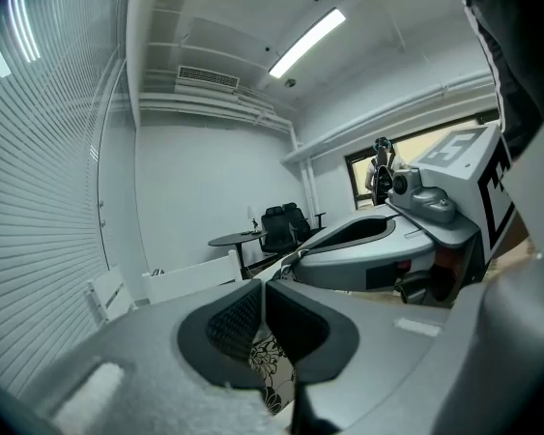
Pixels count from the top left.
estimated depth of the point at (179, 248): 1.794 meters
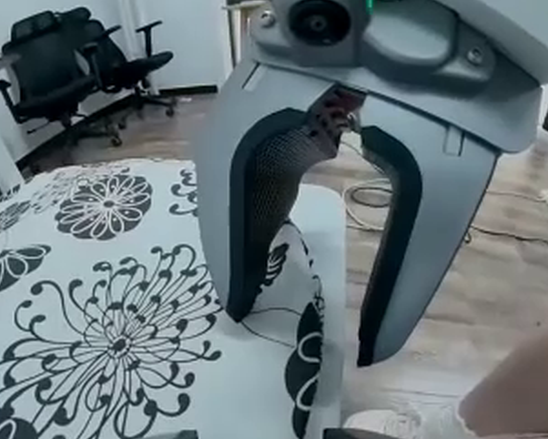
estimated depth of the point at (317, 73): 0.120 meters
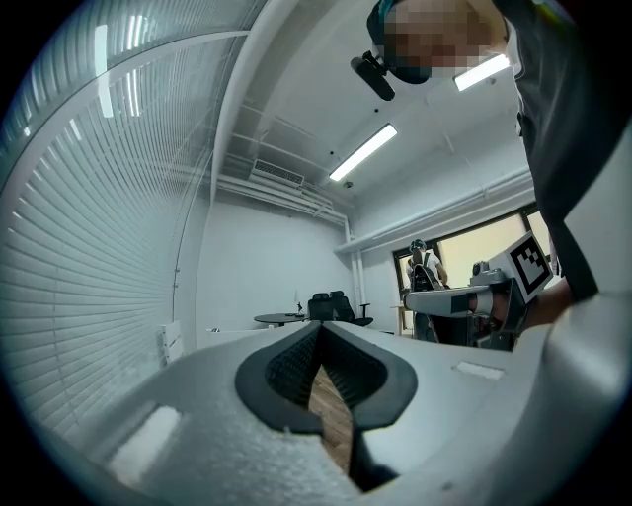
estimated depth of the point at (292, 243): 3.053 meters
